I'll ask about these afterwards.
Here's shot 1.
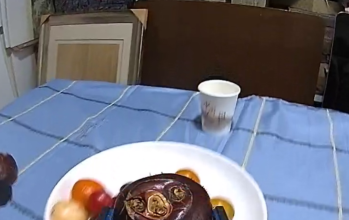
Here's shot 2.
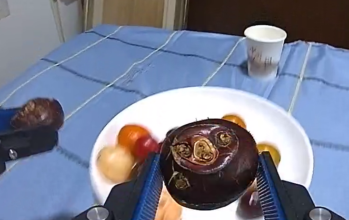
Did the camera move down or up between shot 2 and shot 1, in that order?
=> up
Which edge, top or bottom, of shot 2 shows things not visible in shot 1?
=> bottom
